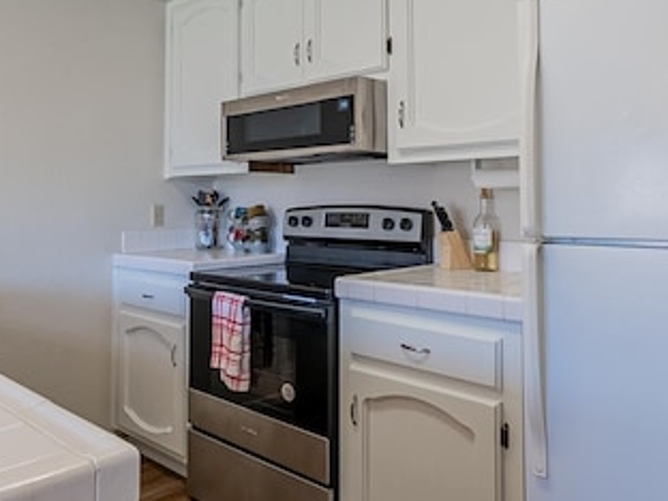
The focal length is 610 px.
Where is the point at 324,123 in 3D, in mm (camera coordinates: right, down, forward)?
(-41, -453, 2128)

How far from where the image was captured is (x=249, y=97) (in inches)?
95.4

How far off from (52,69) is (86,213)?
638 millimetres

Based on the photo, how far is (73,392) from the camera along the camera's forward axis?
2.63m

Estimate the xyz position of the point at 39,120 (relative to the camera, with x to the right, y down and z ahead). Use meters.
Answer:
(-1.24, -0.54, 2.39)

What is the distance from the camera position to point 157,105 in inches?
112

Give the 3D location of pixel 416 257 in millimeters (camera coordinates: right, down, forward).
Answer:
(287, 16, 2313)

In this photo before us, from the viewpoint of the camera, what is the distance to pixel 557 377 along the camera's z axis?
137 cm

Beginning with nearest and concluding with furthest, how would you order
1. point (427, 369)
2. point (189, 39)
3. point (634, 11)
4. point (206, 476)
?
point (634, 11), point (427, 369), point (206, 476), point (189, 39)

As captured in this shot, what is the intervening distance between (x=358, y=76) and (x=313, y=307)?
809 millimetres

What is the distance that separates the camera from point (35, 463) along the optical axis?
592 mm

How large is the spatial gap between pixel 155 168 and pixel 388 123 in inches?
51.4

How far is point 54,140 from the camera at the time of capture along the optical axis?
8.05 feet

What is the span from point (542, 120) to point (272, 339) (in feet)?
3.71

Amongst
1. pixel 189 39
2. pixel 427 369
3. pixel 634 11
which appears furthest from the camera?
pixel 189 39

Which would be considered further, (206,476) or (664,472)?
(206,476)

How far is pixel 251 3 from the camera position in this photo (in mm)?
2427

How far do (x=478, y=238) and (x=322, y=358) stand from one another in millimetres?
651

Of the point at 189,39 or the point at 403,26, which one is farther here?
the point at 189,39

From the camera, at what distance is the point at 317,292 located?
6.25ft

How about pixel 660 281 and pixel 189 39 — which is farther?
pixel 189 39

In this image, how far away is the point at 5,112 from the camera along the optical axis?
228 cm

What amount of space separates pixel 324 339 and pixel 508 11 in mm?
1096
